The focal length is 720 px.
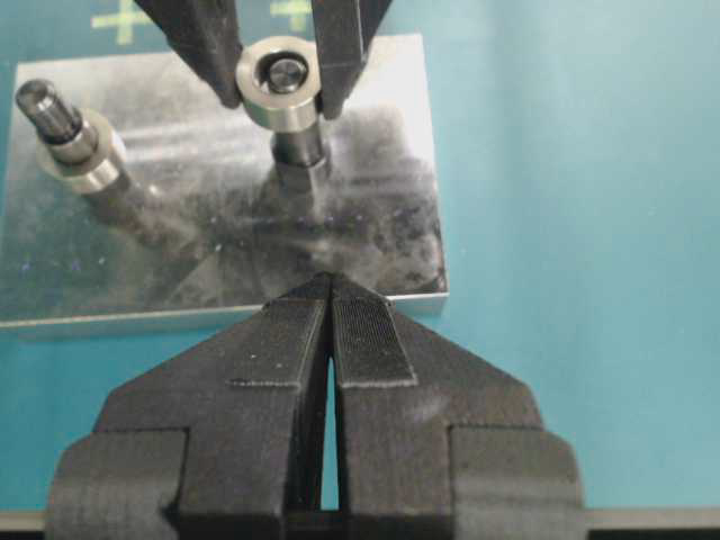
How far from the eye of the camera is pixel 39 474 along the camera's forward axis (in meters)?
0.236

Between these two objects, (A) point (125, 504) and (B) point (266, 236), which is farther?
(B) point (266, 236)

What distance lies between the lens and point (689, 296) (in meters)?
0.246

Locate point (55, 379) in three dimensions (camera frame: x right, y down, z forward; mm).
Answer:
(-101, 40, 246)

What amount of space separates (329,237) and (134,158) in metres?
0.074

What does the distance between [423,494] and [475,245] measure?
187 millimetres

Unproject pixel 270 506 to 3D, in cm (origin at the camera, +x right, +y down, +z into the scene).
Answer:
(-0.8, 2.5, 7.3)

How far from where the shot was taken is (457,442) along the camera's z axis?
0.260 feet

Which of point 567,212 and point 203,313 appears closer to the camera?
point 203,313

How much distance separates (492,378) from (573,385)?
0.159m

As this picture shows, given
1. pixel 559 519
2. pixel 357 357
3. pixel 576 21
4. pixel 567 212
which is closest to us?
pixel 559 519

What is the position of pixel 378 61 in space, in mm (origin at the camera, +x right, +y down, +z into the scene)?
(11, -73, 257)

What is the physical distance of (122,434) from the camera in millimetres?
80

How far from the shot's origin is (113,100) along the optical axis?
0.255 m

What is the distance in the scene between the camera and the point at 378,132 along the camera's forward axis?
248 millimetres

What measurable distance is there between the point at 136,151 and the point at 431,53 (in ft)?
0.392

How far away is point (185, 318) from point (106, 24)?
13.8 centimetres

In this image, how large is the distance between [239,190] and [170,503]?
177 millimetres

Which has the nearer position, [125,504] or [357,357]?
[125,504]

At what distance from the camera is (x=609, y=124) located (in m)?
0.268

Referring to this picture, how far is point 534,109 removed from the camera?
0.890 ft

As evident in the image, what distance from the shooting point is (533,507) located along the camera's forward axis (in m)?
0.073

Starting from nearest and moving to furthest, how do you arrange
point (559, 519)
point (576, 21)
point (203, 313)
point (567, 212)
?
1. point (559, 519)
2. point (203, 313)
3. point (567, 212)
4. point (576, 21)
